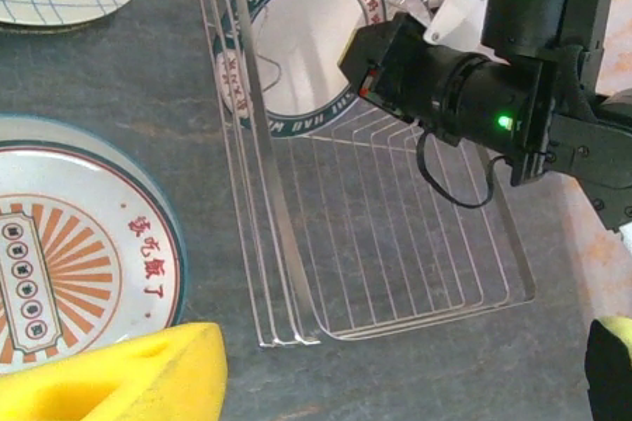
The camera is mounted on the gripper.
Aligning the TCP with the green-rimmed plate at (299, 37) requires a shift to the left.
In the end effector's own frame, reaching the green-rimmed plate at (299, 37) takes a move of 95 mm left, 59 mm down and 418 mm forward.
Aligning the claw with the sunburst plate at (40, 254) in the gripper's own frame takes 233 mm left and 145 mm down.
